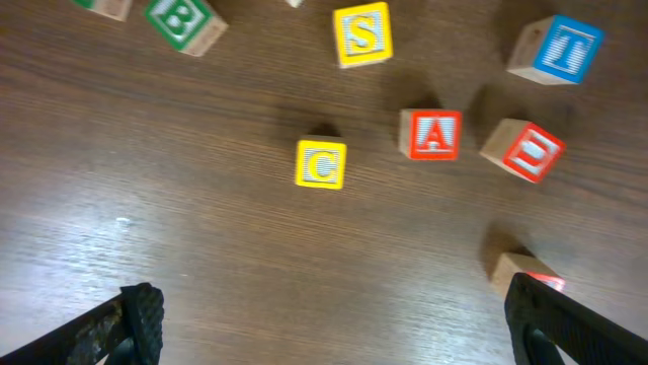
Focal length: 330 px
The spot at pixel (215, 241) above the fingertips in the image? yes
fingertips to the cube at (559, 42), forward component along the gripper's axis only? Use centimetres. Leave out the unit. 13.2
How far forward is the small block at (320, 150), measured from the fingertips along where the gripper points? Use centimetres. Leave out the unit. 12.4
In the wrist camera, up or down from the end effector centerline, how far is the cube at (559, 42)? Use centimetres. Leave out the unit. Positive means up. 6.3
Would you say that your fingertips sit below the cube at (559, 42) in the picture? yes
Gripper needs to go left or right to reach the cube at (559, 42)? right
